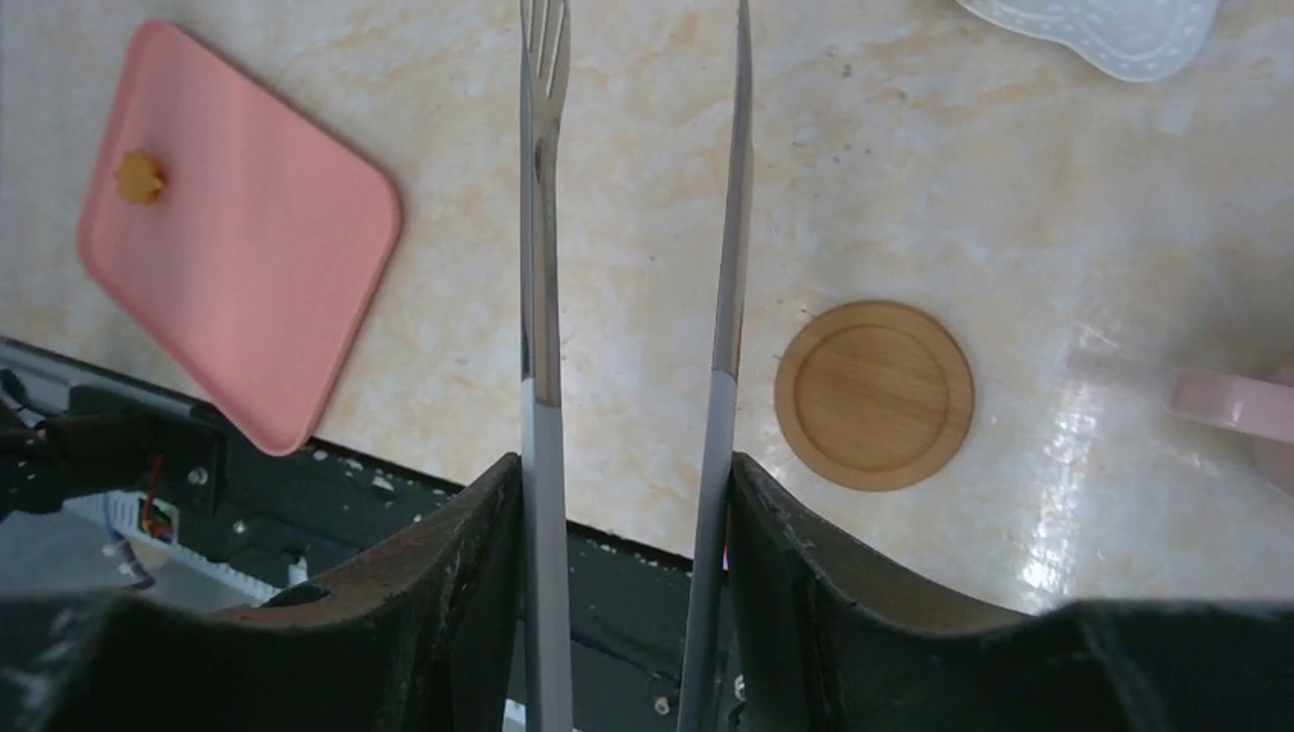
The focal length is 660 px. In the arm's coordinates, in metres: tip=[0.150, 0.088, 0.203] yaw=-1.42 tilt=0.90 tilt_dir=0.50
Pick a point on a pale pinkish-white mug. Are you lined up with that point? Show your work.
Pale pinkish-white mug: at (1233, 403)
Going straight down, the gripper lands at: (789, 397)
Error right in the picture: about 0.143 m
Error up in the picture: about 0.012 m
Picture right, in the arm's axes = (cos(yaw), sin(yaw)) = (cos(-1.42), sin(-1.42)) = (0.150, -0.989)
Picture up, in the arm's axes = (-sin(yaw), cos(yaw)) = (0.989, 0.150)
Move = error right * picture right + error up * picture up = 0.143 * (0.150, -0.989) + 0.012 * (0.989, 0.150) = (0.033, -0.140) m
Target = tip + move = (0.150, 0.088) + (0.033, -0.140) = (0.183, -0.052) m
Distance to move = sqrt(0.033^2 + (-0.140)^2) = 0.144 m
Lined up (within 0.02 m)? 0.144 >= 0.02, so no
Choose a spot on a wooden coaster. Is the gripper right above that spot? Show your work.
Wooden coaster: at (873, 400)
Going straight down, the gripper lands at: (789, 397)
Error right in the picture: about 0.039 m
Error up in the picture: about 0.000 m
Picture right, in the arm's axes = (cos(yaw), sin(yaw)) = (cos(-1.42), sin(-1.42)) = (0.150, -0.989)
Picture up, in the arm's axes = (-sin(yaw), cos(yaw)) = (0.989, 0.150)
Move = error right * picture right + error up * picture up = 0.039 * (0.150, -0.989) + 0.000 * (0.989, 0.150) = (0.006, -0.039) m
Target = tip + move = (0.150, 0.088) + (0.006, -0.039) = (0.156, 0.049) m
Distance to move = sqrt(0.006^2 + (-0.039)^2) = 0.039 m
Lined up (within 0.02 m)? 0.039 >= 0.02, so no
